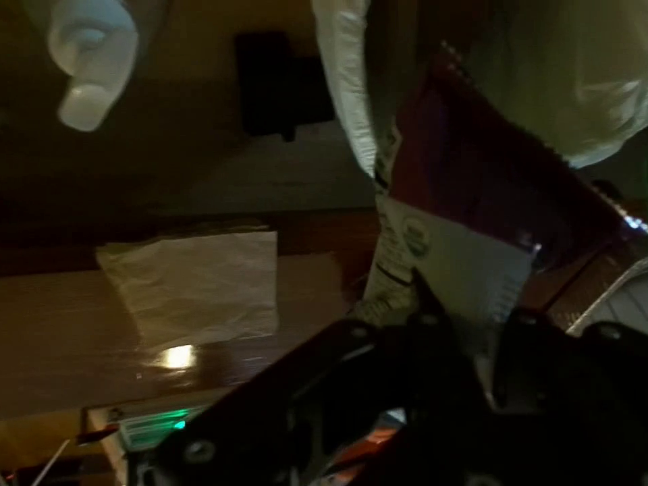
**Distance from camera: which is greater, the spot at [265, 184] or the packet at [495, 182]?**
spot at [265, 184]

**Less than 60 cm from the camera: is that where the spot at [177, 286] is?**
Yes

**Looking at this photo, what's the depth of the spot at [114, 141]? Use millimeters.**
502

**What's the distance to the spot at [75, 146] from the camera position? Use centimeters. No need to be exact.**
50

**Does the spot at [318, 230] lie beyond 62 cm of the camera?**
No

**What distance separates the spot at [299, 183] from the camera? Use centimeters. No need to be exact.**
59

